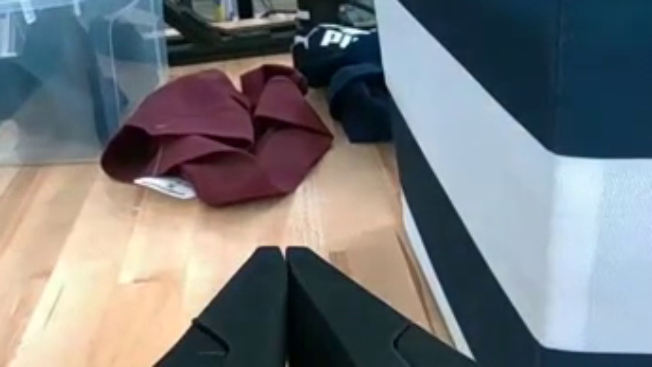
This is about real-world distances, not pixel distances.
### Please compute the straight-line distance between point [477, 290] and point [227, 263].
Estimated: 18 cm.

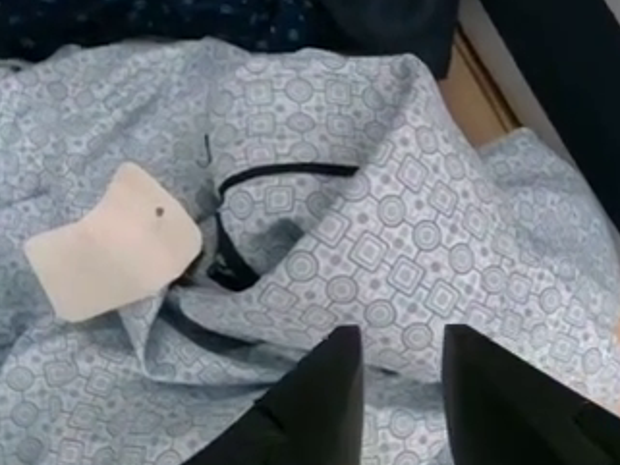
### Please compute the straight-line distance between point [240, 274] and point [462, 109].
Estimated: 20 cm.

